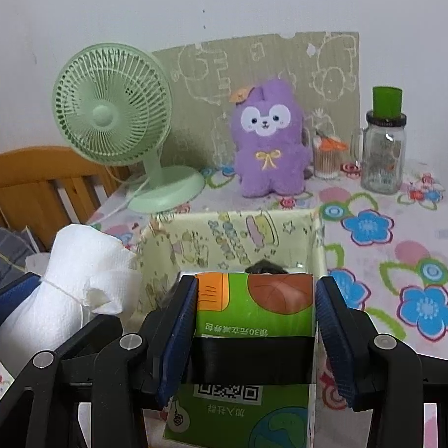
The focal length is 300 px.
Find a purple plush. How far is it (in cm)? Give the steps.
Pixel: (270, 139)
Edges: (234, 142), (303, 135)
Size in pixels = sqrt((303 - 234)^2 + (142 - 135)^2) = 69 px
Physical size: about 12.7 cm
Distance = focal length * physical size / size in pixels = 300 * 12.7 / 69 = 55.2 cm
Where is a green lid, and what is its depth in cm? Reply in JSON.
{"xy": [387, 103], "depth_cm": 43.8}
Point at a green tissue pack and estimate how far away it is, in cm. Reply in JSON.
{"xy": [255, 309], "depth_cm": 10.6}
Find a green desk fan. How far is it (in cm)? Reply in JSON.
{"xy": [113, 117], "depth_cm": 41.0}
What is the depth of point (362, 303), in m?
0.33
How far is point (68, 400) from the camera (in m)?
0.06
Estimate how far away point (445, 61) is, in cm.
48.2
